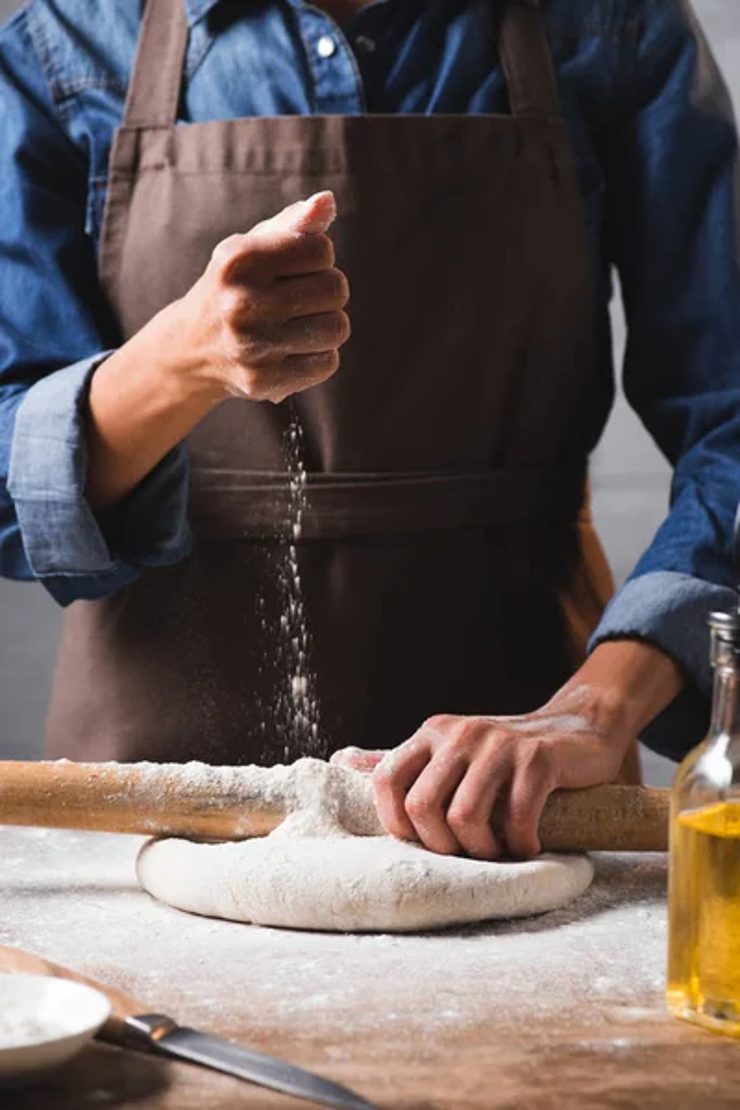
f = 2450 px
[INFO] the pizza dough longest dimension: 0.25 meters
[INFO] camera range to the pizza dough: 1.37 meters
